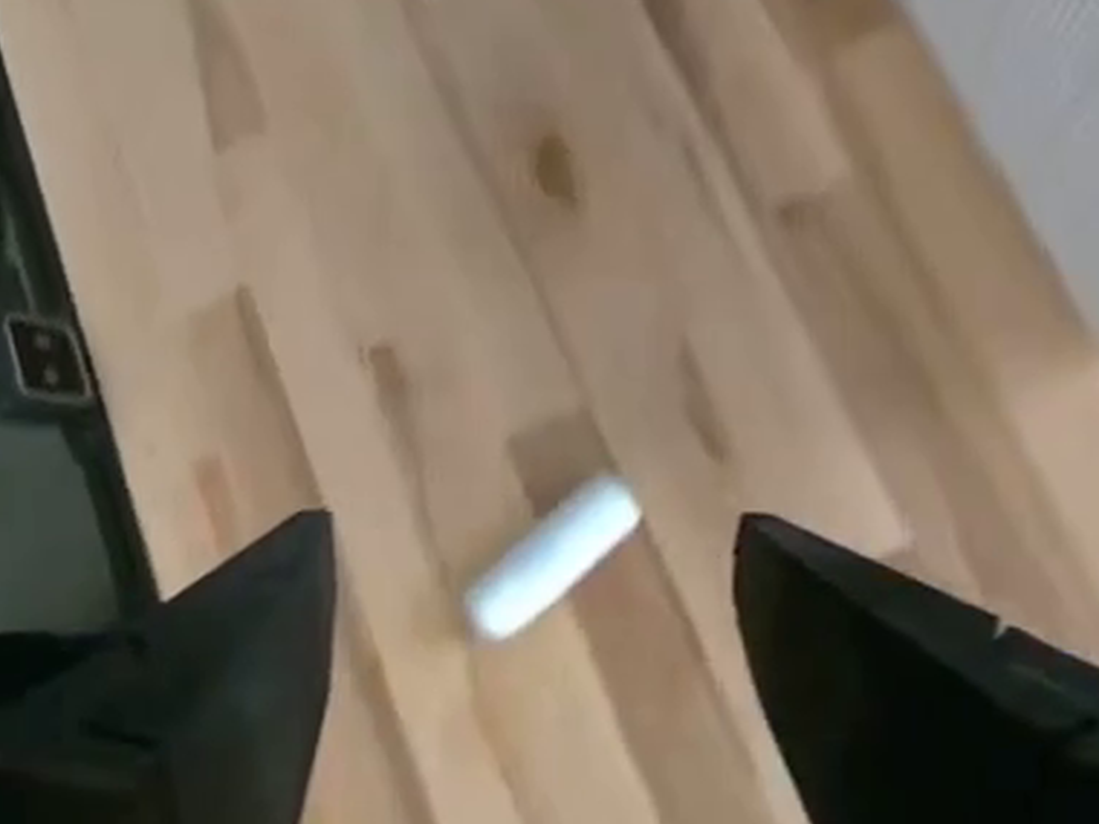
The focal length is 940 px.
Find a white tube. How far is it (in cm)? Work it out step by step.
Position in the image: (594, 518)
Edge pixels: (476, 629), (626, 489)
Apparent size = √((626 - 476)² + (629 - 489)²) = 205 px
Real size ≈ 8.2 cm
Distance = focal length × real size / apparent size = 940 × 8.2 / 205 = 37.6 cm
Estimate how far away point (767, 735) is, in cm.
36.4
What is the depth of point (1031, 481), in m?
0.349
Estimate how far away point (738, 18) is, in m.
0.405
